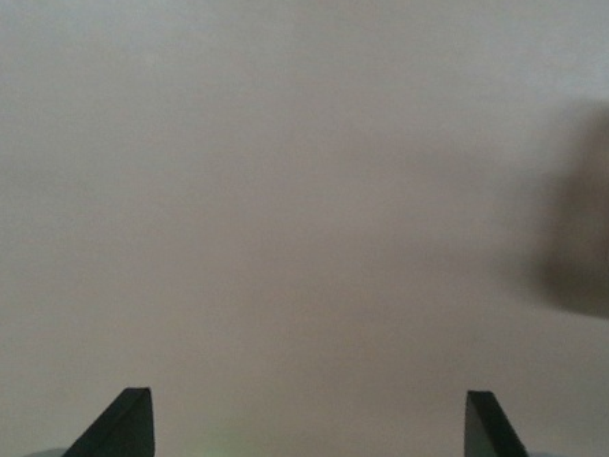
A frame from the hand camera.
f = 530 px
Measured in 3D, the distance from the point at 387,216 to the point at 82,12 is 374 millimeters.
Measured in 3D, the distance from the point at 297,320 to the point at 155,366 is 179 millimeters.
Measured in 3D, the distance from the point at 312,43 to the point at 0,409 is 566 millimeters.
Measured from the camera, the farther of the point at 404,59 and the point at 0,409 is the point at 0,409.
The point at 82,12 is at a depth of 535 millimeters.
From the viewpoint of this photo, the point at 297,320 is 625 millimeters away.
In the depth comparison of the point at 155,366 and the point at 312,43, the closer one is the point at 312,43.
